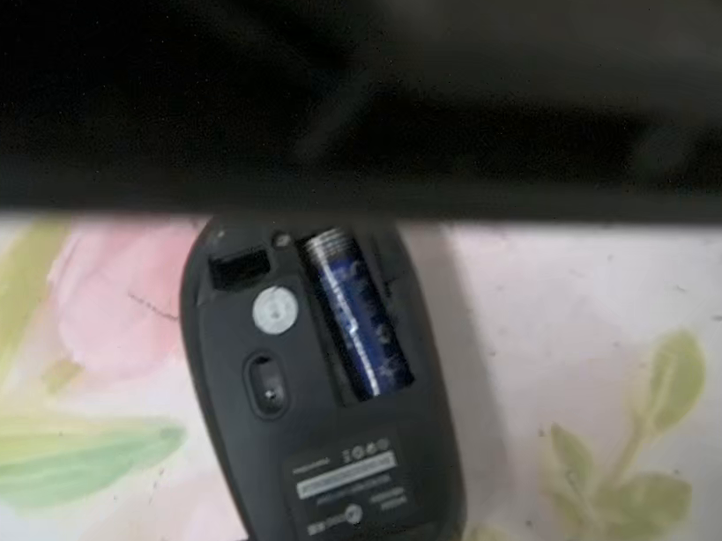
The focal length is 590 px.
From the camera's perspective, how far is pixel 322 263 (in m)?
0.146

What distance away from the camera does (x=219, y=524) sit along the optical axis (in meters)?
0.171

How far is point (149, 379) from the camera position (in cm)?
18.2

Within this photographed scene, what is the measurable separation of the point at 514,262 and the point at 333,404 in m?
0.063

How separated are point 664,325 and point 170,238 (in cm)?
14.4

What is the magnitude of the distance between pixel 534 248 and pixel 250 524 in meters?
0.098

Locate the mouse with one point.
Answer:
(317, 408)

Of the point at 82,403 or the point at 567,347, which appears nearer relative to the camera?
the point at 567,347

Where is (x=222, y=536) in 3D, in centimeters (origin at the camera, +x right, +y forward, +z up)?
(-3.9, 17.1, -7.0)

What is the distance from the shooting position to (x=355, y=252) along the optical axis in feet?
0.480

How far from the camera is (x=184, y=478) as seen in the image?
175 mm

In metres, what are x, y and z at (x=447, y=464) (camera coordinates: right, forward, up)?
(0.020, 0.139, -0.042)

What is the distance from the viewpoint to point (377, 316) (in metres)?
0.145

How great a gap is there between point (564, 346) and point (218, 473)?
0.338 feet

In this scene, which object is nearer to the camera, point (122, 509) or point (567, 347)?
point (567, 347)

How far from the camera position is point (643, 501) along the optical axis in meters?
0.149

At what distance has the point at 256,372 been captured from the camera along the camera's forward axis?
143mm
